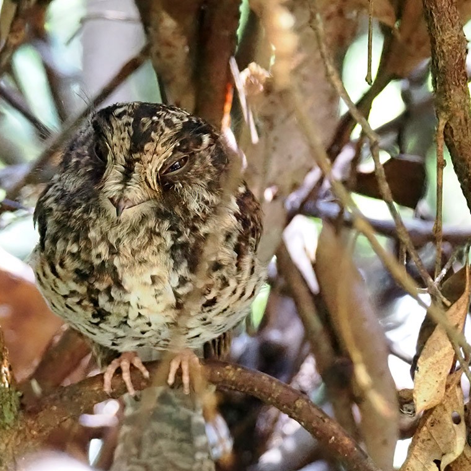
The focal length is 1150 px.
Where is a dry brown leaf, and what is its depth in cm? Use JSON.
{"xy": [360, 345], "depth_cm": 61.4}
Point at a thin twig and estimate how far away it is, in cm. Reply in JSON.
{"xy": [66, 134], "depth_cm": 60.2}
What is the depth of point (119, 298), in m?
0.54
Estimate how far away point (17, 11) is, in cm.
58.9
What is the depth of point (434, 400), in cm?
44.8
